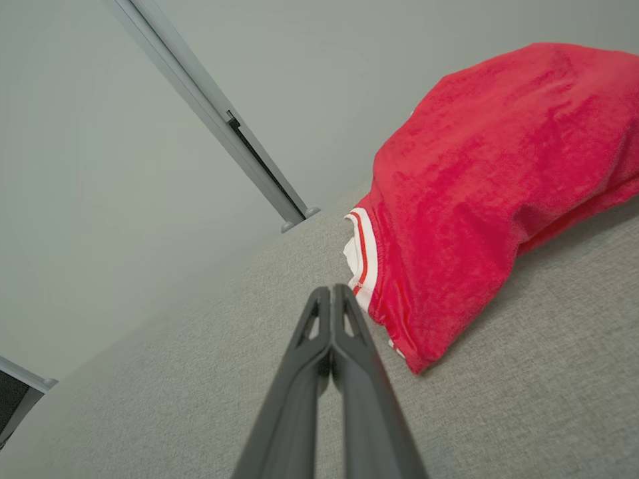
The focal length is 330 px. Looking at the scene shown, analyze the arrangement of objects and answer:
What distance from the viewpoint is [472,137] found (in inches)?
8.08

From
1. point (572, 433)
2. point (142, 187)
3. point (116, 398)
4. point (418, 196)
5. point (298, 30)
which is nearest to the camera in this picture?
point (572, 433)

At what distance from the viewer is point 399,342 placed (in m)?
0.18

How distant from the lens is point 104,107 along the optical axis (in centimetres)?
62.8

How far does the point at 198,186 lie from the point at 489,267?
0.67m

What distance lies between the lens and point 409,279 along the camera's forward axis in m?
0.19

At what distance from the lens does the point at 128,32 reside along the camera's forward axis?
56.9 centimetres

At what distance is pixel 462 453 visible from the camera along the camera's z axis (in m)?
0.14

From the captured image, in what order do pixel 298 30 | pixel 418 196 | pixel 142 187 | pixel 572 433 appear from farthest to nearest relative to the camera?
pixel 142 187, pixel 298 30, pixel 418 196, pixel 572 433

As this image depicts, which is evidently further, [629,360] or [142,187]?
[142,187]

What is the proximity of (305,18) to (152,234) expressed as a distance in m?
0.57

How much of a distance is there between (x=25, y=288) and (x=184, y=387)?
2.720 feet

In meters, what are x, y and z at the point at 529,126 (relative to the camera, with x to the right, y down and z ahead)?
(0.122, -0.066, 0.186)

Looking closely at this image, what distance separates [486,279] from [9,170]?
2.993 ft

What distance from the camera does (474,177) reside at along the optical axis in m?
0.19

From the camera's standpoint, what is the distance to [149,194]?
0.72 m

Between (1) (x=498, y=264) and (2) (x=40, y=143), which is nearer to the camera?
(1) (x=498, y=264)

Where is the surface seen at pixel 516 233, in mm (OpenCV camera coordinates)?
(103, -3, 168)

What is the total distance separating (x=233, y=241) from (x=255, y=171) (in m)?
0.19

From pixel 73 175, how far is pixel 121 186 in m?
0.10

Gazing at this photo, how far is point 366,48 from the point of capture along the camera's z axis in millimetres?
598

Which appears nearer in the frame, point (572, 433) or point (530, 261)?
point (572, 433)

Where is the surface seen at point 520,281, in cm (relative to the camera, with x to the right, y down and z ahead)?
(11.1, 2.3, 17.7)
